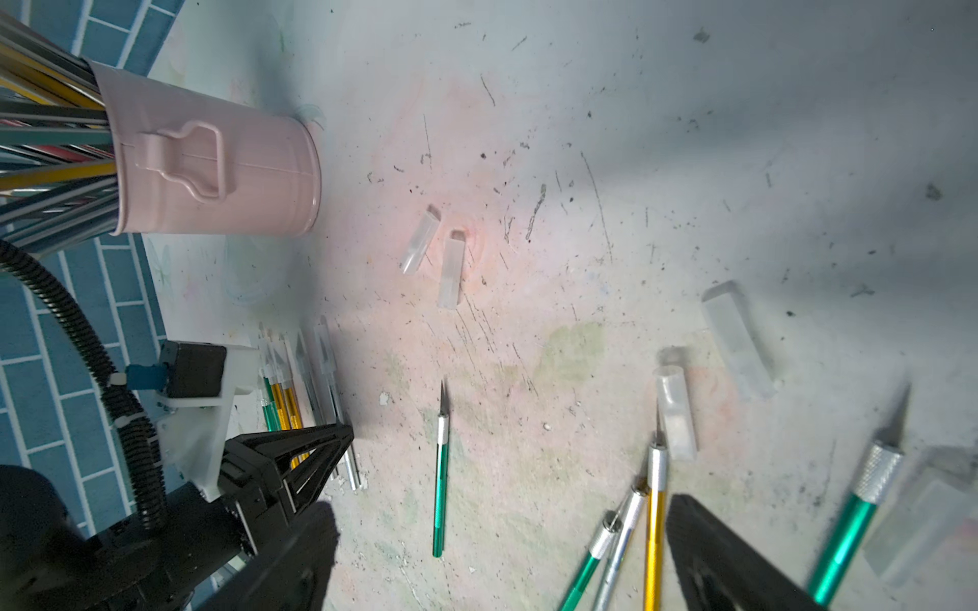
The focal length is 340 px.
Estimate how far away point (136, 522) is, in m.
0.186
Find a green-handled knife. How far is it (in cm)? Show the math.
Position in the image: (443, 412)
Edges: (438, 557), (445, 386)
Span in pixels = √((445 - 438)² + (557 - 386)²) = 171 px
Actual span ≈ 13.2 cm
Depth = focal length × actual span / span in pixels = 340 × 13.2 / 171 = 26.2 cm
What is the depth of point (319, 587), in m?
0.086
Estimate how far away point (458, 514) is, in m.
0.256
